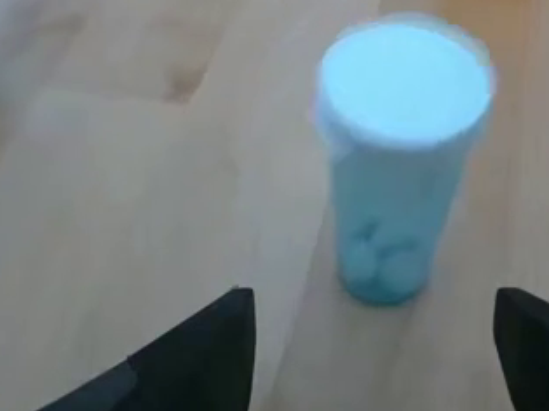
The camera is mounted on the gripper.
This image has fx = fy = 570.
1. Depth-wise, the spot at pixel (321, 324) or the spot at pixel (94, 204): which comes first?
The spot at pixel (321, 324)
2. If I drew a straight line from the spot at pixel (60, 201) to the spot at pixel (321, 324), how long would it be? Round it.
Roughly 3 inches
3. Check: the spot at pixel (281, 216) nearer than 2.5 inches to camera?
No
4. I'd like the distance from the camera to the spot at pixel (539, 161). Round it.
Roughly 6 inches
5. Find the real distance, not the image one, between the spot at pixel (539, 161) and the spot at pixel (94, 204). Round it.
Roughly 5 inches
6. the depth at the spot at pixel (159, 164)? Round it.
Roughly 6 inches
